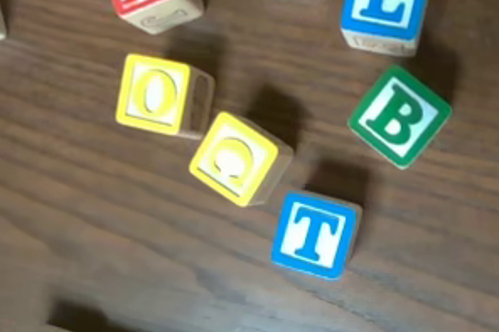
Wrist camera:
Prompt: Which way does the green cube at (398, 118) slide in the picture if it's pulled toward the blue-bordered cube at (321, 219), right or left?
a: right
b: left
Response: b

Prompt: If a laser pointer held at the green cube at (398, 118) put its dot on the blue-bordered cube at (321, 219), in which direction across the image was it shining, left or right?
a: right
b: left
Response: b

